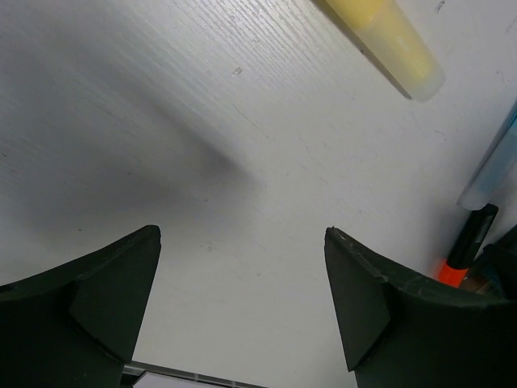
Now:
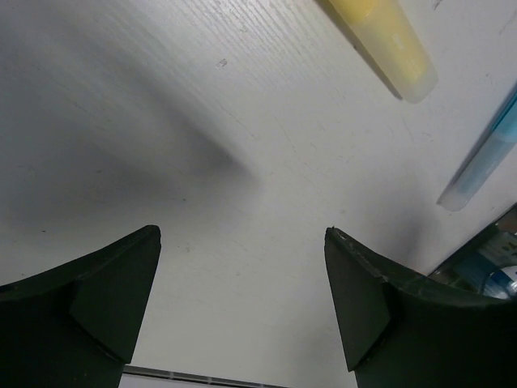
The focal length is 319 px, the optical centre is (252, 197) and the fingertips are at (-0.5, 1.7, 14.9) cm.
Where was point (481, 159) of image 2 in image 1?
[499, 156]
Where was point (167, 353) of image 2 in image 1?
[192, 354]
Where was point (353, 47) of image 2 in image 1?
[360, 51]
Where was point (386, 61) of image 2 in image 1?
[392, 63]
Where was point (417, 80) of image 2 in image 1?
[424, 79]
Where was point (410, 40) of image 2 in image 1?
[414, 42]
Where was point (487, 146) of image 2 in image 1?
[504, 143]
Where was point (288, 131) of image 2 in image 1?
[301, 133]
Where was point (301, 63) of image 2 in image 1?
[311, 68]
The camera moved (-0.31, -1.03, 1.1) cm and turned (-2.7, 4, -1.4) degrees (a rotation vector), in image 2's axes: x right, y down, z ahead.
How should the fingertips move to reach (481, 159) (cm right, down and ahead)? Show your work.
Match in image 1: (499, 156)
Lens distortion: small
Corrected for the turn = (499, 156) rotated by (2.7, -4, 1.4) degrees = (468, 149)
Shift in x = 468 - 481 = -13 px
Pixels from centre = 468 - 252 = 216 px
Depth = (focal length * move right - pixels from centre * move ahead) / shift = (319 * (-0.31) - 216 * 1.1) / (-13) = (-98.89 - 237.6) / (-13) = -336.49 / (-13) = 25.9 cm
Right of the camera ≈ 18.9 cm
Down from the camera ≈ -3.2 cm
From the fingertips = (right, down, depth) - fingertips = (18.9, -3.2, 25.9) - (-0.5, 1.7, 14.9) = (19.4, -4.9, 11.0) cm
Would the fingertips close on that exact spot? no
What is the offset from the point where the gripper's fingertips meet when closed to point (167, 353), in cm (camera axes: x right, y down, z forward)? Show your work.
Match in image 1: (192, 354)
Lens distortion: small
Corrected for the turn = (192, 354) rotated by (2.7, -4, 1.4) degrees = (167, 336)
Shift in y = 336 - 353 = -17 px
Pixels from centre = 336 - 197 = 139 px
Depth = (focal length * move down - pixels from centre * move ahead) / shift = (319 * (-1.03) - 139 * 1.1) / (-17) = (-328.57 - 152.9) / (-17) = -481.47 / (-17) = 28.3 cm
Right of the camera = (x - centre x) * depth / focal length = (167 - 252) * 28.3 / 319 = -7.5 cm
Down from the camera = (y - centre y) * depth / focal length = (353 - 197) * 28.3 / 319 = 13.8 cm
From the fingertips = (right, down, depth) - fingertips = (-7.5, 13.8, 28.3) - (-0.5, 1.7, 14.9) = (-7.0, 12.1, 13.4) cm
Would the fingertips close on that exact spot? no
